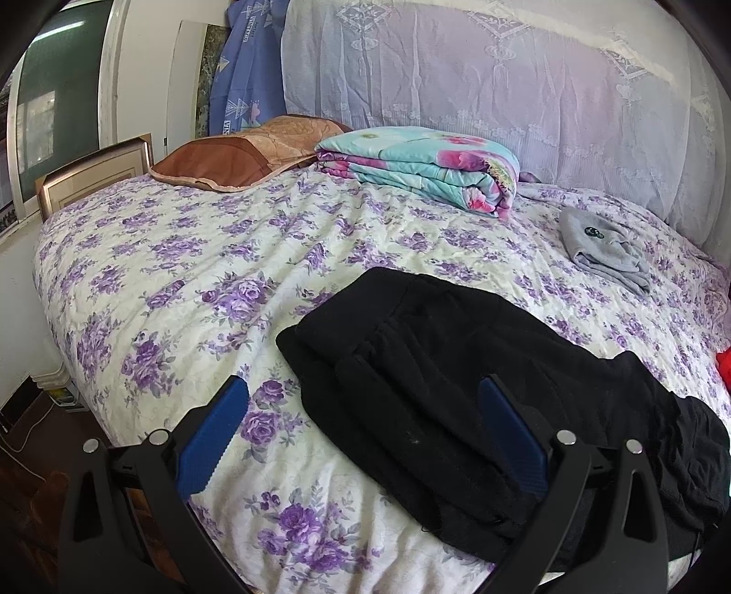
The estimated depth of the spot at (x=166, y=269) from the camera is 23.6 cm.
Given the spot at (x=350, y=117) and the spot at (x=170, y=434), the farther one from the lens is the spot at (x=350, y=117).
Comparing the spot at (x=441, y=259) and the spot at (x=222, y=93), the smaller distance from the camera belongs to the spot at (x=441, y=259).
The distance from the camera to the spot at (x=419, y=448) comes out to 11.5 cm.
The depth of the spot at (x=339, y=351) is 15.1 cm.
